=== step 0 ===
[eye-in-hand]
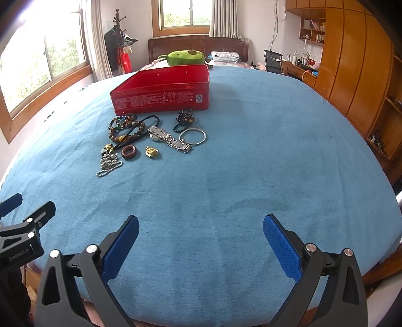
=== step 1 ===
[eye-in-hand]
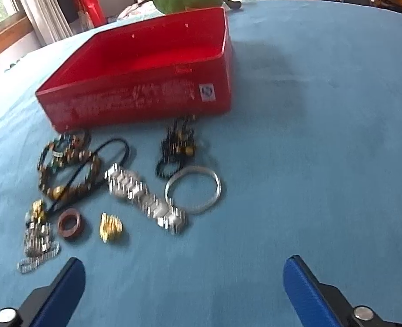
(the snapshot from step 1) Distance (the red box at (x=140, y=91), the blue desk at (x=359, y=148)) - 236 millimetres
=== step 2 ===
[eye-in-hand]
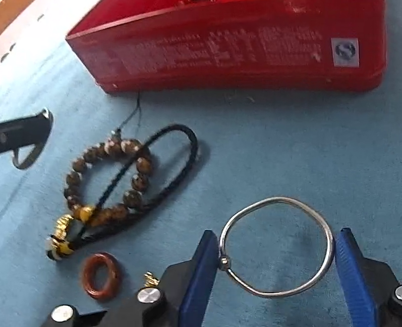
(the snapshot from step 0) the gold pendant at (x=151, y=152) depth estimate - 243 millimetres
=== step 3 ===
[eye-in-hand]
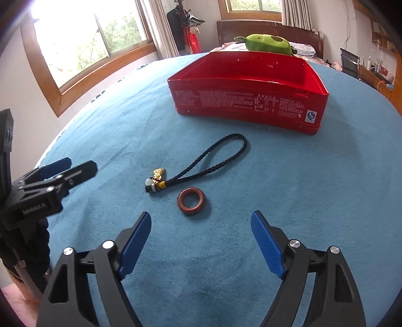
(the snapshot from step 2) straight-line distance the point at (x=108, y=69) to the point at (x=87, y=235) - 134 millimetres
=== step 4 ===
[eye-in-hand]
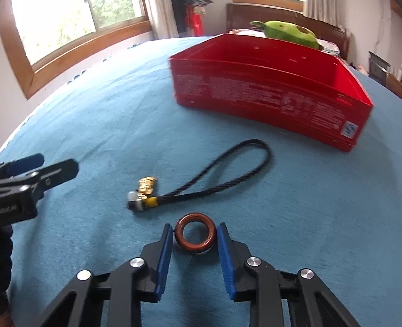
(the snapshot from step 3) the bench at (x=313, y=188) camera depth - 138 millimetres
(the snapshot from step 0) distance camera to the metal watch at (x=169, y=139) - 266 millimetres
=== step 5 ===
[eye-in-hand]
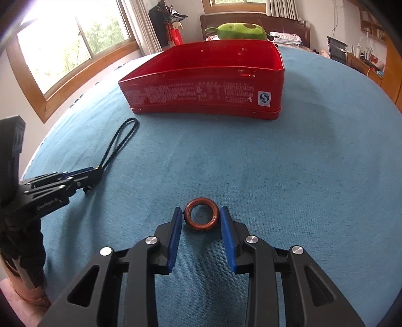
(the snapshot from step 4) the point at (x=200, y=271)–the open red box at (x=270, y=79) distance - 183 millimetres
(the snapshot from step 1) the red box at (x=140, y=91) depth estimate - 284 millimetres
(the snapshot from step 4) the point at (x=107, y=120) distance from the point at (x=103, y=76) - 280 millimetres
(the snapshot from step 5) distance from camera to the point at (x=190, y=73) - 156 millimetres
